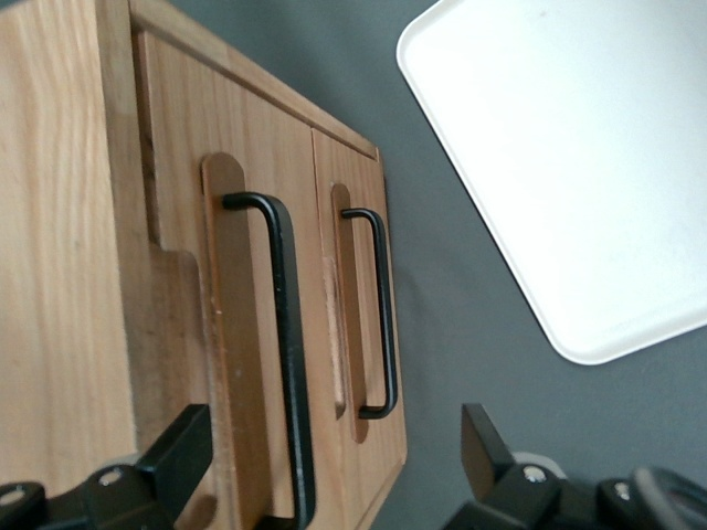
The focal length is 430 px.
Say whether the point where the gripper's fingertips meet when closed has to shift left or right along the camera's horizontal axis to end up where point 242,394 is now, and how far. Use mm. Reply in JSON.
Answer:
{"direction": "left", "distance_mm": 45}

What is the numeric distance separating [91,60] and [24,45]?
0.132ft

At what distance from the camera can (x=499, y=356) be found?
43.0cm

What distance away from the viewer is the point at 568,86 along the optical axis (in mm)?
394

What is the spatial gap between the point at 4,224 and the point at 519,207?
39.0 centimetres

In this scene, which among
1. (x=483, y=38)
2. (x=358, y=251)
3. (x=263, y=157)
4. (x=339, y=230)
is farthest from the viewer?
(x=483, y=38)

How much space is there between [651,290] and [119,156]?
0.420 meters

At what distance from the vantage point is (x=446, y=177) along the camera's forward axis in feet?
1.448

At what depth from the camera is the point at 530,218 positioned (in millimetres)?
412

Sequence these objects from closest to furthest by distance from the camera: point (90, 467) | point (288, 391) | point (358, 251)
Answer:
point (90, 467)
point (288, 391)
point (358, 251)

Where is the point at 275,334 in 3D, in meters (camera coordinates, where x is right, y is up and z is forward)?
(-0.045, -0.037, 0.230)

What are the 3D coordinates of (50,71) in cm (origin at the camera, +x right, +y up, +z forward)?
(-11.7, 7.4, 16.0)

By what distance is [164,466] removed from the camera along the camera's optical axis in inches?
4.25

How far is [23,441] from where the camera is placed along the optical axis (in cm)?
17.8

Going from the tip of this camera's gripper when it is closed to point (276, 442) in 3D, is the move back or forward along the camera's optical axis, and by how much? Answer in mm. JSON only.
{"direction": "forward", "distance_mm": 66}

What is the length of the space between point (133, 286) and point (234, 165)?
0.277 ft

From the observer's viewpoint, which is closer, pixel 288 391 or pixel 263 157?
pixel 288 391

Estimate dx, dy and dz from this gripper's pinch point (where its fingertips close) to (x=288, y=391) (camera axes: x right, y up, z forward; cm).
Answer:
(-2.3, -0.5, 4.2)

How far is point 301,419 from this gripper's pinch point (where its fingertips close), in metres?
0.051

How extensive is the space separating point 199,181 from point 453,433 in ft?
1.246

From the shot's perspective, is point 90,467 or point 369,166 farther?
point 369,166

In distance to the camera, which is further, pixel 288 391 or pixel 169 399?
pixel 288 391

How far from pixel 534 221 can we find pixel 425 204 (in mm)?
109

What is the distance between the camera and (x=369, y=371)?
0.366m

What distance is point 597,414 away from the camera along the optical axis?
0.399 meters

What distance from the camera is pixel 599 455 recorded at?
399 millimetres

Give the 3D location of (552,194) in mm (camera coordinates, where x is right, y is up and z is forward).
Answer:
(185, 67, 404)
